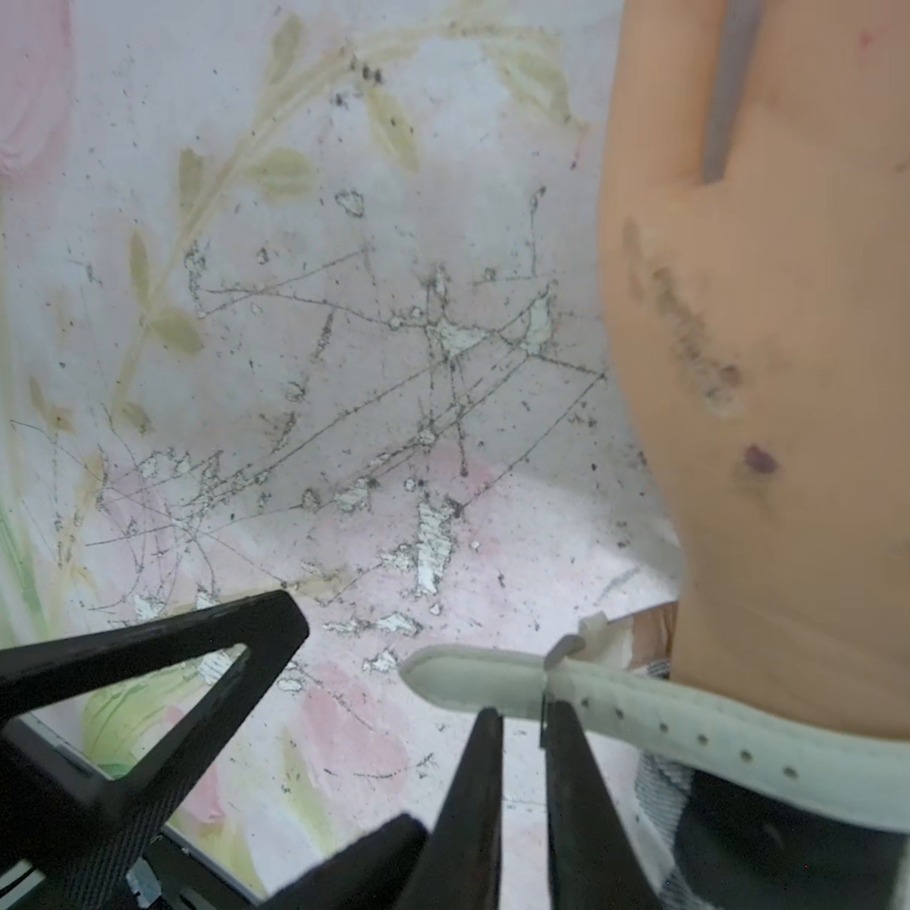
Operator: Does the slim white strap appear on the left or right relative to the tool tip?
Robot: Right
Operator: Give the depth of the slim white strap relative to the camera.
Robot: 7.9 centimetres
